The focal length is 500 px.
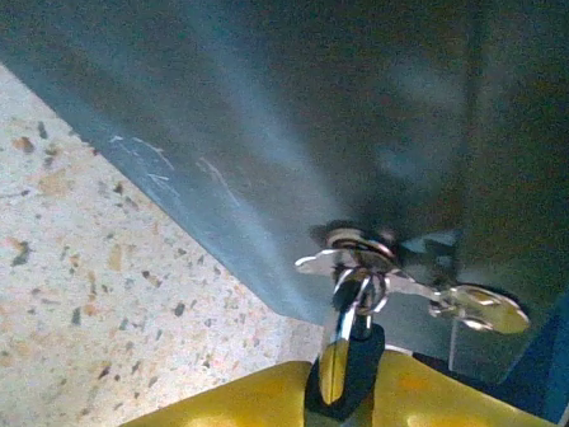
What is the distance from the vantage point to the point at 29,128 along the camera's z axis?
7.3cm

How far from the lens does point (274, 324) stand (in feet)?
0.563

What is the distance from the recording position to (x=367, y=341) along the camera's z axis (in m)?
0.086

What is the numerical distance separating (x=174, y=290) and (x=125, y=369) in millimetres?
19

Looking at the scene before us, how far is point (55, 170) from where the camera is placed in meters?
0.078

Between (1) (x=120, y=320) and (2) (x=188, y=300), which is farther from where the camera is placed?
(2) (x=188, y=300)

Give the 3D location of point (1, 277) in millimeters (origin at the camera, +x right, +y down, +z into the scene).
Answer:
(-40, 9, 73)

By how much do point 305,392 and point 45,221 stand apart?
1.91 inches

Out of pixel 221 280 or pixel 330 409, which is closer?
pixel 330 409

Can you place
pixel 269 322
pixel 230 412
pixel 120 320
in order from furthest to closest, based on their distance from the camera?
pixel 269 322, pixel 120 320, pixel 230 412

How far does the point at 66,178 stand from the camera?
3.15 inches

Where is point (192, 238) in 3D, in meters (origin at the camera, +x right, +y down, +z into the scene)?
(-0.021, 0.006, 0.114)

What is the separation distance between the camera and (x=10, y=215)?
7.3 cm

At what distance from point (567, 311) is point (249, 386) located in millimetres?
659

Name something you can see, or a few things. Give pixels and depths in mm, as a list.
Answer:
- small dark metal padlock (346, 337): 82 mm

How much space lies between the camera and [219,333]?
13.6cm

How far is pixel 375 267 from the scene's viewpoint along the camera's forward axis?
86 mm
